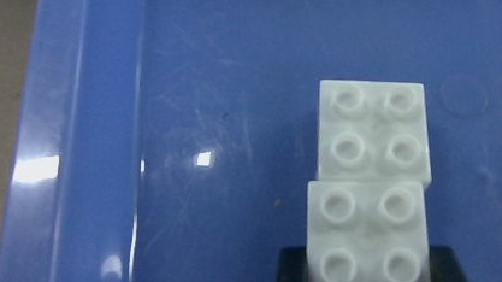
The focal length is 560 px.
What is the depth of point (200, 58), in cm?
19.6
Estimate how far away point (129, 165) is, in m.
0.175
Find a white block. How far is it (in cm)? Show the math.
Location: (366, 225)
Edge pixels: (307, 247), (427, 247)
Size in the image = 427 - 307 = 120 px
True size ≈ 3.1 cm
Distance = focal length · true size / size in the image = 560 · 3.1 / 120 = 14.5 cm
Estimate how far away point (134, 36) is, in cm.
19.8
